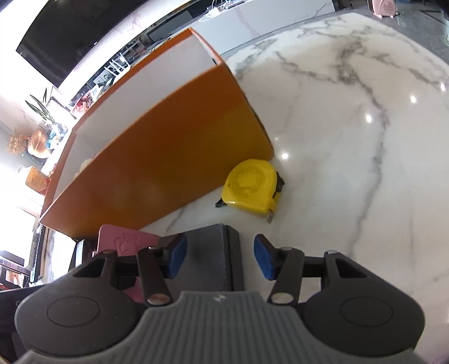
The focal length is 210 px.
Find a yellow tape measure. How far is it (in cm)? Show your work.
Location: (251, 188)
Edge pixels: (226, 179), (279, 195)
Size in the image = √((279 - 226)² + (195 - 179)²) = 55 px
Real size ≈ 5.3 cm
Distance = focal length × real size / size in the image = 210 × 5.3 / 55 = 20.2 cm
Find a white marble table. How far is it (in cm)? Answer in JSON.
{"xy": [350, 140], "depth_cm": 17.8}
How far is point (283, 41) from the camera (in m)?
0.325
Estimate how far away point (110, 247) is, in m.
0.171
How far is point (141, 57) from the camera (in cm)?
136.7
